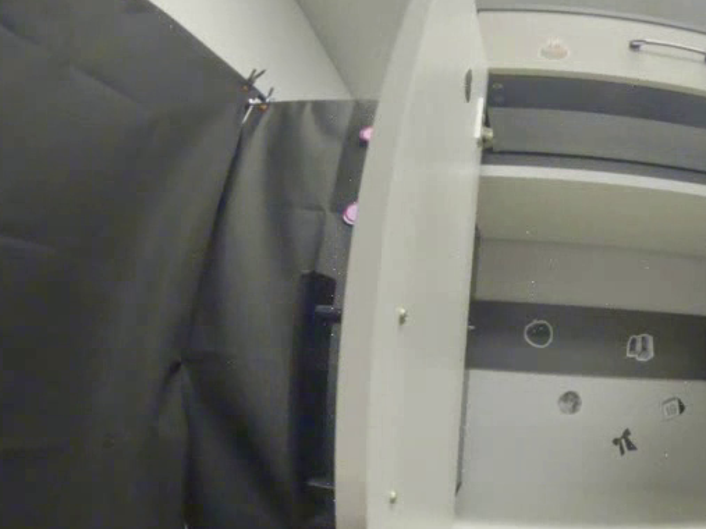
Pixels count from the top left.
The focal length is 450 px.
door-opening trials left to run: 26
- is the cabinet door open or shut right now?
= open
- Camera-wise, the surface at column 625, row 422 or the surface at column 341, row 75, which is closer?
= surface at column 625, row 422
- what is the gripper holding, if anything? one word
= Nothing
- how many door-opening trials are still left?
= 26 trials
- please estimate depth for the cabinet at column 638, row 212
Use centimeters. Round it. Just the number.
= 48
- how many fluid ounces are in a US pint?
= There are 16 US fluid ounces in a US pint.
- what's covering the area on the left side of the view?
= It's covered by a black, slightly wrinkled sheet of material.
